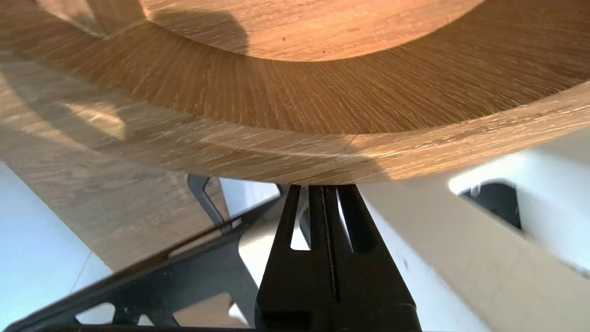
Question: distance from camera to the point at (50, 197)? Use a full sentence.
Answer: The depth of the point at (50, 197) is 74.1cm.

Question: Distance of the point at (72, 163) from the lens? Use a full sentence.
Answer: The camera depth at the point at (72, 163) is 70.5cm.

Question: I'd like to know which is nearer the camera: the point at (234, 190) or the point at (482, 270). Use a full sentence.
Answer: Of the point at (482, 270) and the point at (234, 190), the one nearer the lens is the point at (482, 270).

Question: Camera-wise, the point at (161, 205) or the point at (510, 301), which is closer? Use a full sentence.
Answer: Of the point at (510, 301) and the point at (161, 205), the one nearer the lens is the point at (510, 301).

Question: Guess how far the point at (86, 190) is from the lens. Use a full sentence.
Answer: The camera depth at the point at (86, 190) is 74.9cm.

